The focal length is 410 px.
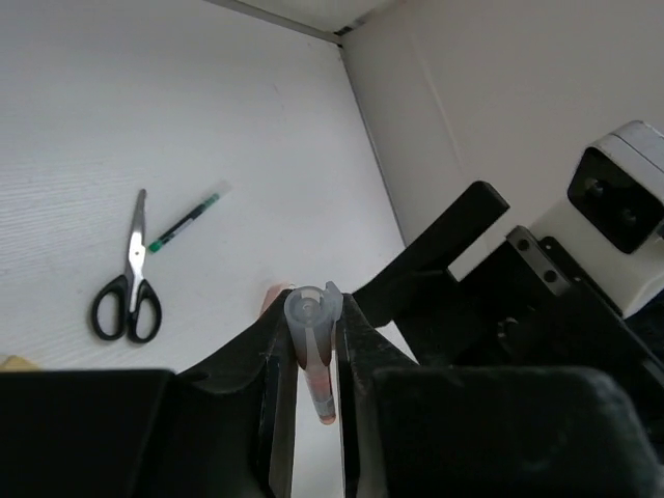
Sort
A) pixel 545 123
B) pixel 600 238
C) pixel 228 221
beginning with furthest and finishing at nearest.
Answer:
pixel 545 123 > pixel 228 221 > pixel 600 238

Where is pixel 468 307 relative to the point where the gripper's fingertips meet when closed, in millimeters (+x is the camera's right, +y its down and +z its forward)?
(77, 12, 66)

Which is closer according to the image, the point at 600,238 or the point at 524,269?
the point at 600,238

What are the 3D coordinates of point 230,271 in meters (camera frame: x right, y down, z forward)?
(-0.125, 0.020, 0.488)

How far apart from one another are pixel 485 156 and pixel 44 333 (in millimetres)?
786

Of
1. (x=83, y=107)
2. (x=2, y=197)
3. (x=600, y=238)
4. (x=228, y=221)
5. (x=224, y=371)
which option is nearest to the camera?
(x=224, y=371)

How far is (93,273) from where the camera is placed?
362 mm

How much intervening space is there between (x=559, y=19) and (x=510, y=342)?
2.420 feet

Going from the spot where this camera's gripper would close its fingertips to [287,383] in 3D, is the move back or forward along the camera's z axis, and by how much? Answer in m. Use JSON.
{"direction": "back", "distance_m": 0.052}

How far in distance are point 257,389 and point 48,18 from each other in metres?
0.48

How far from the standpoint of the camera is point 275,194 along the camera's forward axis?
58.4 cm

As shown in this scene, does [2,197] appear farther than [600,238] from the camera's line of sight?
Yes

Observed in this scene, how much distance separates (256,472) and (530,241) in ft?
0.59

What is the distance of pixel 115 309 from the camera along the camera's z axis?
37.0 cm

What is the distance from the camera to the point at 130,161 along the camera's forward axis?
415 mm

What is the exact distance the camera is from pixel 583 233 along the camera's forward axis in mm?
190

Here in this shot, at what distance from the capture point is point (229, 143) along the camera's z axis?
1.751 ft

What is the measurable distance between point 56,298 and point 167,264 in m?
0.11

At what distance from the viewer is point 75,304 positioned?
0.34 metres

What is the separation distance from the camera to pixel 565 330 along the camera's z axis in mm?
184

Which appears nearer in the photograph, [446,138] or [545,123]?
[545,123]

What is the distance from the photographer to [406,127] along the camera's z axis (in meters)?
0.90

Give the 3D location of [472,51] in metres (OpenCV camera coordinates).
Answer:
(0.271, -0.400, 0.793)

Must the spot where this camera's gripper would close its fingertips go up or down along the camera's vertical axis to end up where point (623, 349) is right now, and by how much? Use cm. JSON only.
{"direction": "down", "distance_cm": 2.2}

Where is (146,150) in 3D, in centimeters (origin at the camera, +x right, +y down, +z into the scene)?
(-20.2, -11.1, 43.3)

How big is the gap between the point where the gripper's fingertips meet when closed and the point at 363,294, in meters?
0.05

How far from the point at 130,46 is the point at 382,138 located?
588 millimetres
